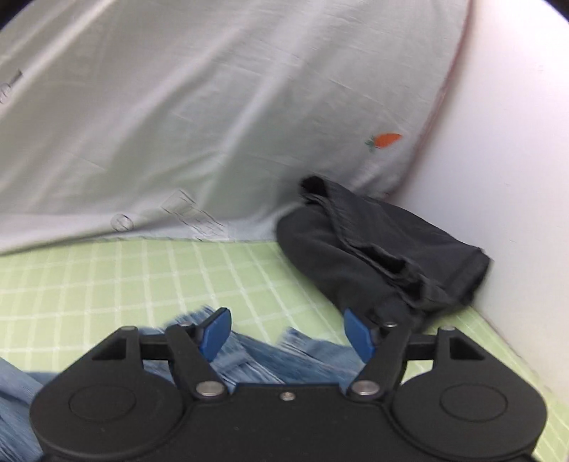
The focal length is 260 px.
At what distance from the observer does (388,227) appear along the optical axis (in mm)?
393

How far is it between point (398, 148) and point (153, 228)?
16.85 inches

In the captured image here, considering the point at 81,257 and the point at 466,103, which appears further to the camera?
the point at 466,103

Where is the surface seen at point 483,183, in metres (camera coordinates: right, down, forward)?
(0.334, -0.108, 0.357)

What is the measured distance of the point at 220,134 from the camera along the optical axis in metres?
0.309

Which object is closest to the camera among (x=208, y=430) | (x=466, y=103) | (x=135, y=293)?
(x=208, y=430)

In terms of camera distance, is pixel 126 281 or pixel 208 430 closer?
pixel 208 430

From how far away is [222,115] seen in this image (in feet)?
0.970

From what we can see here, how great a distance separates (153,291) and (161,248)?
3.25 inches

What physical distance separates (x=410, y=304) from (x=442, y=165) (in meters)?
0.323

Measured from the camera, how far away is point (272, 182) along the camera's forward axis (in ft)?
1.281

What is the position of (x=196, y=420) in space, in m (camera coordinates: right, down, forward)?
(-0.019, 0.036, 0.044)

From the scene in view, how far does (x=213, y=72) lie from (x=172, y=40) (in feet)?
0.241

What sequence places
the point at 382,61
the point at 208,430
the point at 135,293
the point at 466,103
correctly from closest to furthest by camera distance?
the point at 208,430
the point at 135,293
the point at 382,61
the point at 466,103

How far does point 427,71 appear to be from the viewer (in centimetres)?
32.1

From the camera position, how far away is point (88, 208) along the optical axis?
0.992 ft

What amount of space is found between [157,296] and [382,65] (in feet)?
1.407

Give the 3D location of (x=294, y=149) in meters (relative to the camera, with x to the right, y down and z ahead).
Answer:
(0.007, -0.139, 0.361)

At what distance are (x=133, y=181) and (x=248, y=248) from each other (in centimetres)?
19.6

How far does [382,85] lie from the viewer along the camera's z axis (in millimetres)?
322

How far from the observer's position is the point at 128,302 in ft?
0.830

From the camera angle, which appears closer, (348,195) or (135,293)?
(135,293)

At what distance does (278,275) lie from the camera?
1.161ft
